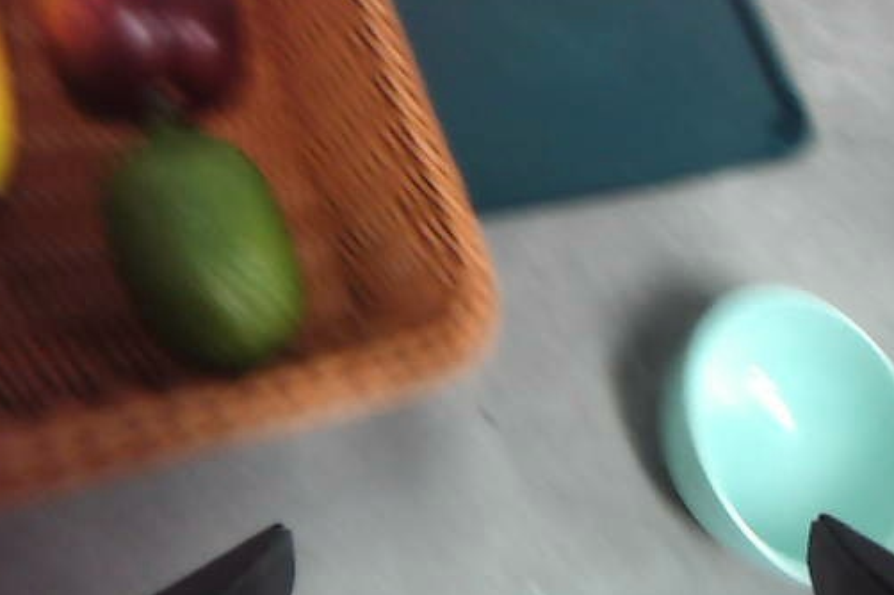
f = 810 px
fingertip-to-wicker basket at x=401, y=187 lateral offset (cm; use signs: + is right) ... -5.8
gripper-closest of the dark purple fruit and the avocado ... avocado
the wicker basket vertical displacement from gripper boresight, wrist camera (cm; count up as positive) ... 2.2
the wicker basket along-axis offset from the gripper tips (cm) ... 19.6
